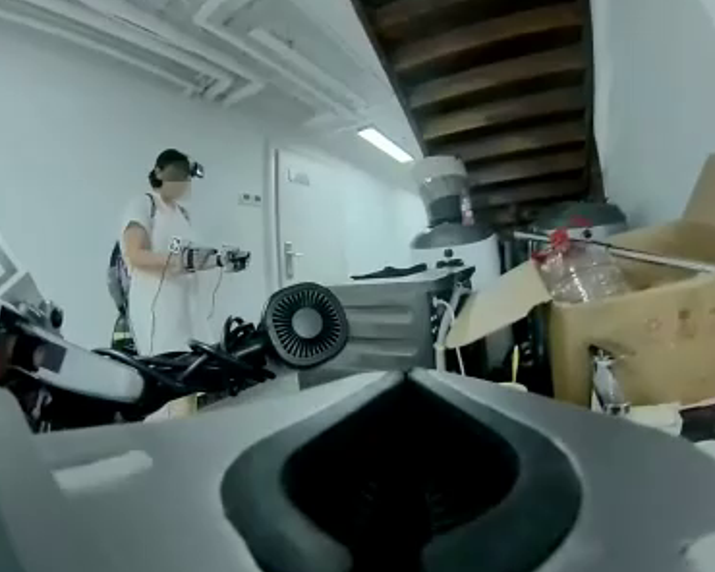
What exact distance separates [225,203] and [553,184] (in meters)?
2.656

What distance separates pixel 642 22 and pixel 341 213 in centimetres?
309.2

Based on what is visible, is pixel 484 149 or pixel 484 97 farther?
pixel 484 149

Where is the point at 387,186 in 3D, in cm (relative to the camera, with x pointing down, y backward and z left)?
(-149.2, -421.1, -43.0)

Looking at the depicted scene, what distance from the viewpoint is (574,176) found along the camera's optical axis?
1858 mm

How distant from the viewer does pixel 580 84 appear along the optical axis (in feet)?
4.081

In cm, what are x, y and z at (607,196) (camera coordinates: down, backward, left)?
(-63.5, -171.8, -196.0)

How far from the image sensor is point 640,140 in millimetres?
963

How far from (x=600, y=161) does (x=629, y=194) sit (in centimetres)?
64.2

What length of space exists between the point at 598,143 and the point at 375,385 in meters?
2.665

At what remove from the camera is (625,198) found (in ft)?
4.501

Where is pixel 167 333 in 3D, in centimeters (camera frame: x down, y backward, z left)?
(21.4, -114.5, 77.7)

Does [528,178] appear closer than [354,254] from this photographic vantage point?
Yes

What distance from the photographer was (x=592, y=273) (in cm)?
66.3

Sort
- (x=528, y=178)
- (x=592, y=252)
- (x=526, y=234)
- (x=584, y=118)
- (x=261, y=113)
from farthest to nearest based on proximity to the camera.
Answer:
(x=261, y=113)
(x=528, y=178)
(x=584, y=118)
(x=526, y=234)
(x=592, y=252)

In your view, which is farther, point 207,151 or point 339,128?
point 339,128

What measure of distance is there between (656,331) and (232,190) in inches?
99.15

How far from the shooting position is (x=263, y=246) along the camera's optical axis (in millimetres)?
2456

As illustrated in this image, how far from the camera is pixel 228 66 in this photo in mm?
1575

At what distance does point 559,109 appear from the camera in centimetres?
136.4

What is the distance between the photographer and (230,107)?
2.090 metres

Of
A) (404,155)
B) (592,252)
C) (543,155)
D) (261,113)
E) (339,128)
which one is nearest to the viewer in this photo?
(592,252)

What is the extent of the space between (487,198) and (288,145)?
1957 mm
